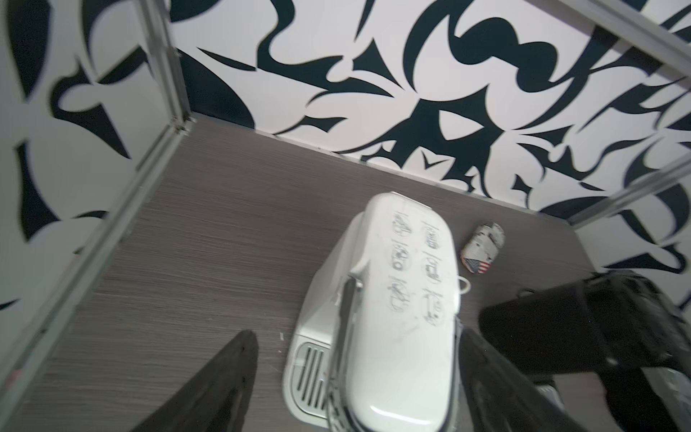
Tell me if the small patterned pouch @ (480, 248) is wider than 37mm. yes
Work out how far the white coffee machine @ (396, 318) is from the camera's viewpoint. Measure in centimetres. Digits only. 17.4
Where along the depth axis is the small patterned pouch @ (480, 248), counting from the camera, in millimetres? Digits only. 530
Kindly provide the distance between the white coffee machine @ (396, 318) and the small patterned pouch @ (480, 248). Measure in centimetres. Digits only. 43.4
